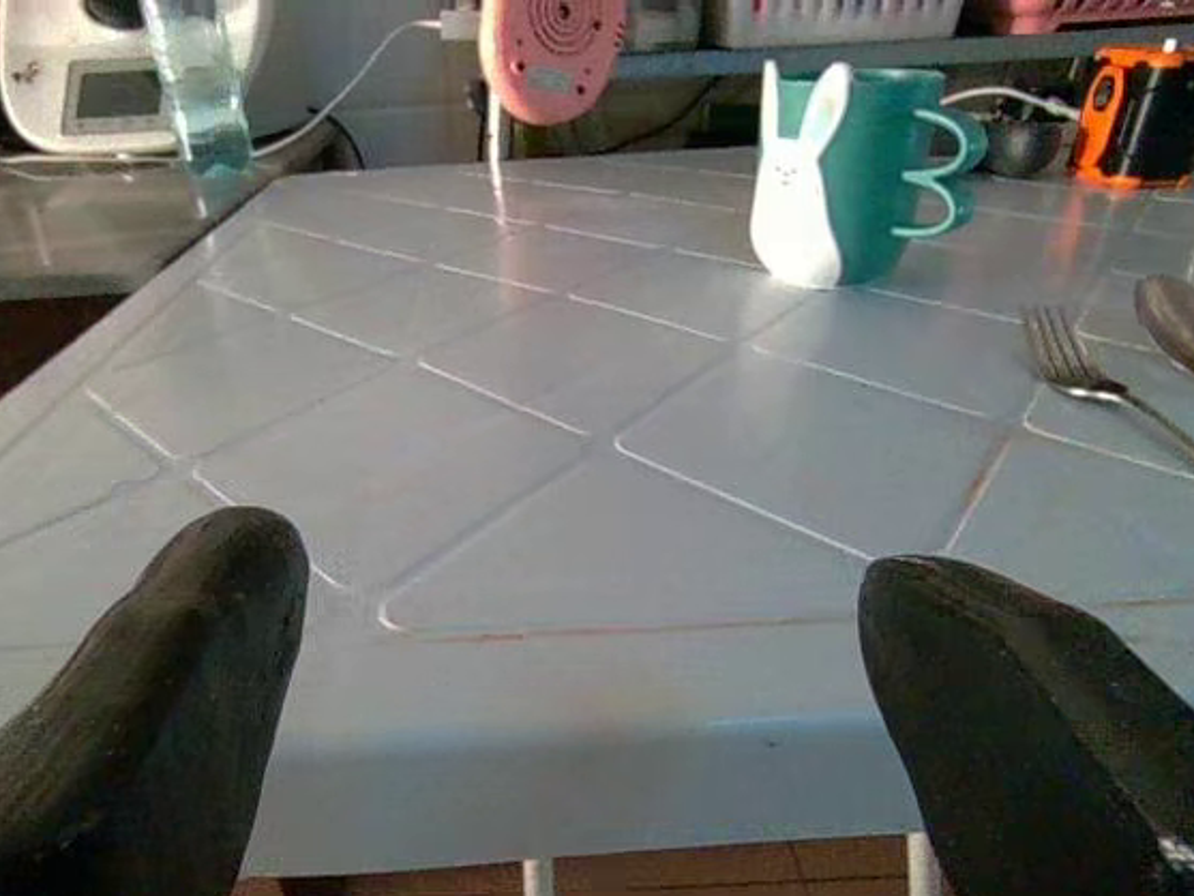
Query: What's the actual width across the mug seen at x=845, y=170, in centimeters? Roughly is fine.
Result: about 9 cm
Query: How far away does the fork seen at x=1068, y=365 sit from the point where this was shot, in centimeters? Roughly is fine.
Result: about 34 cm
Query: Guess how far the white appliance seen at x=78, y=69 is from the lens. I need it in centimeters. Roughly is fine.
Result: about 89 cm
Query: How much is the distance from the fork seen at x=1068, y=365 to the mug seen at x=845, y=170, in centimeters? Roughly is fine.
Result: about 13 cm
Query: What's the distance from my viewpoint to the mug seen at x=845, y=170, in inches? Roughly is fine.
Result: about 15 in
